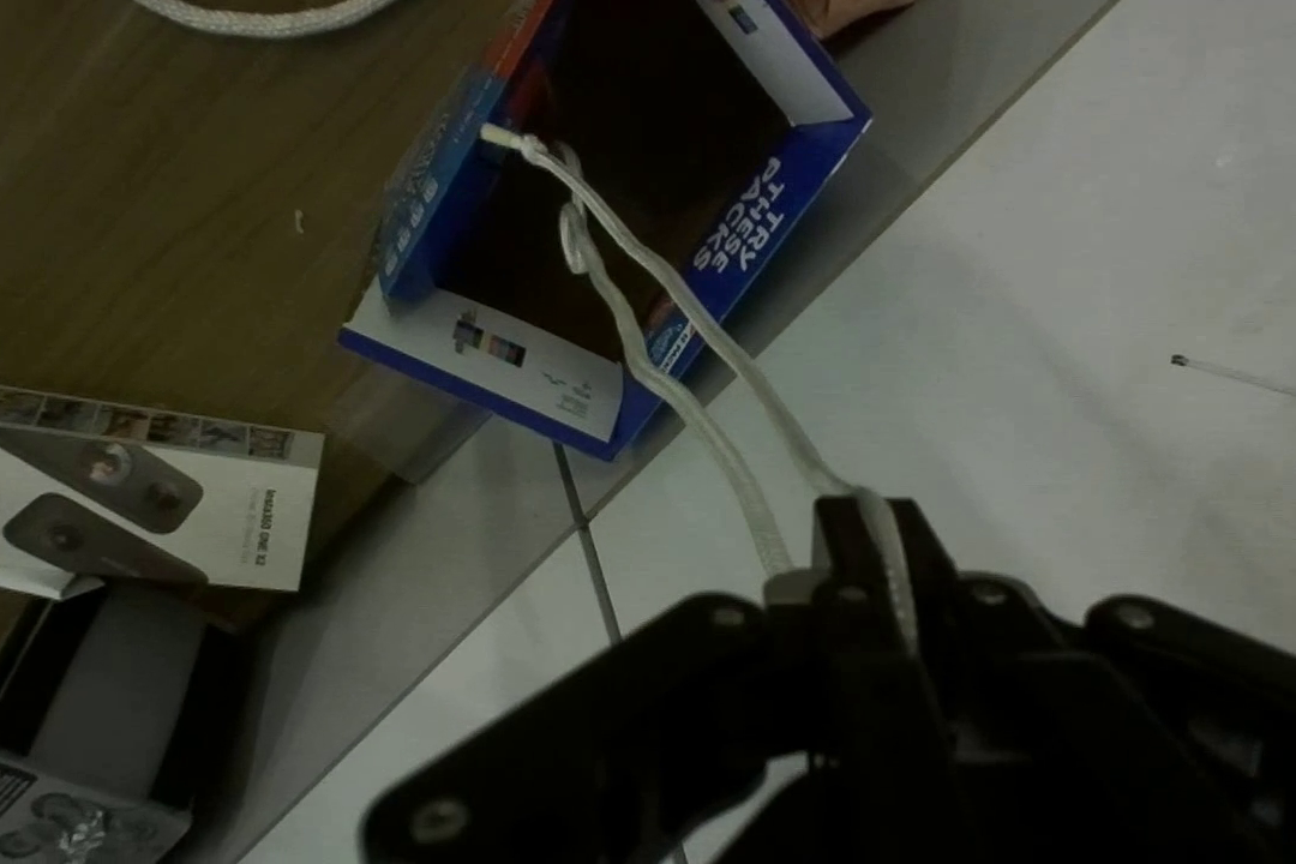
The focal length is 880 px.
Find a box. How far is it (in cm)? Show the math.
Position in the image: (96, 487)
Opposite edges: (107, 575), (133, 407)
Apparent size = √((133 − 107)² + (575 − 407)²) = 170 px
Physical size ≈ 12.1 cm
Depth = focal length × physical size ÷ apparent size = 880 × 12.1 ÷ 170 = 62.6 cm
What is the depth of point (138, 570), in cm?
63.8
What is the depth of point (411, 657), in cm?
57.0
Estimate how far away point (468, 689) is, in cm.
50.2
